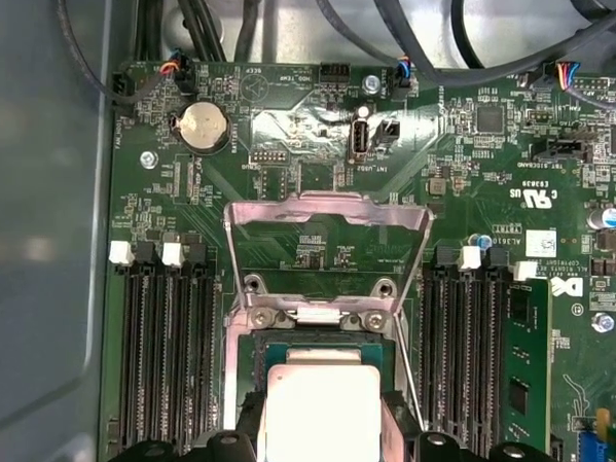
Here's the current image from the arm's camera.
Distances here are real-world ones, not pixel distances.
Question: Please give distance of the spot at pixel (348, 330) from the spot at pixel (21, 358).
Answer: 11 cm

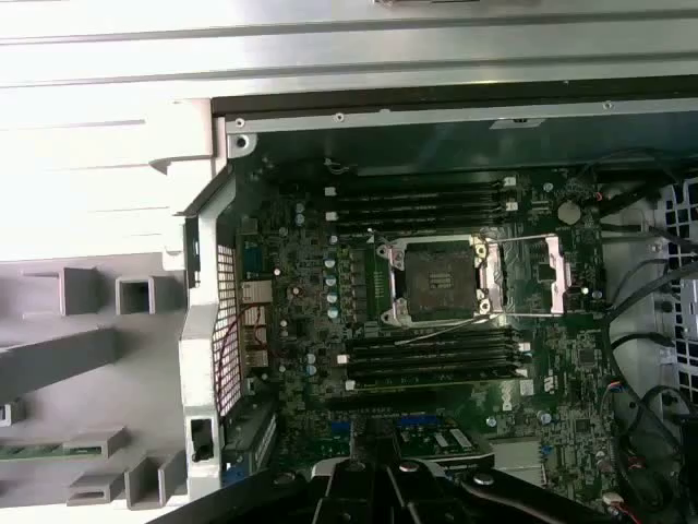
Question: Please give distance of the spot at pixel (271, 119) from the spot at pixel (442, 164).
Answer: 17 cm

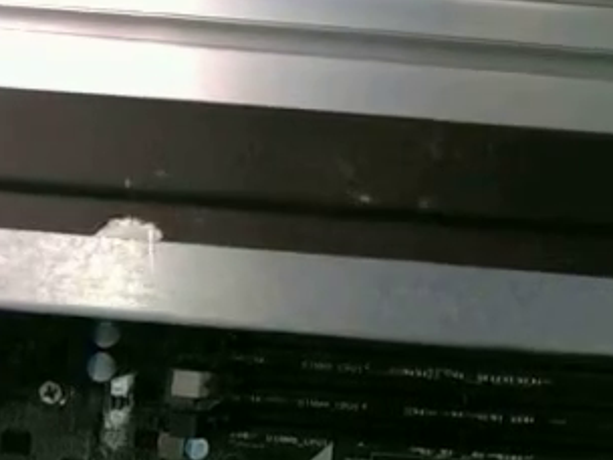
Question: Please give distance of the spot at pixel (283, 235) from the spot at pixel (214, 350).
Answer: 15 cm

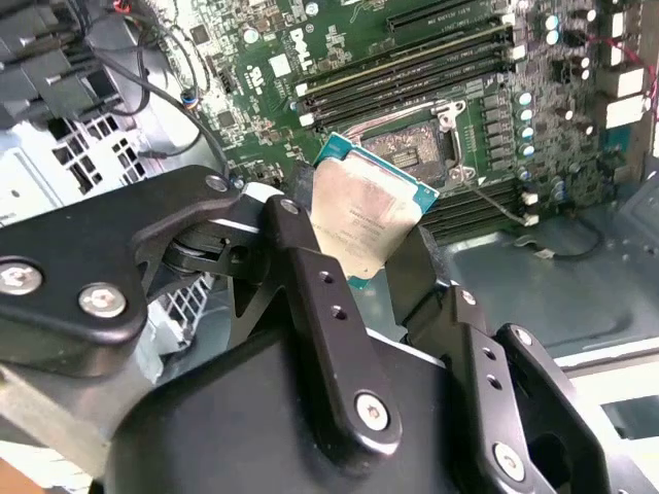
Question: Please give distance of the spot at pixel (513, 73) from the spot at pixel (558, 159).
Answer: 8 cm

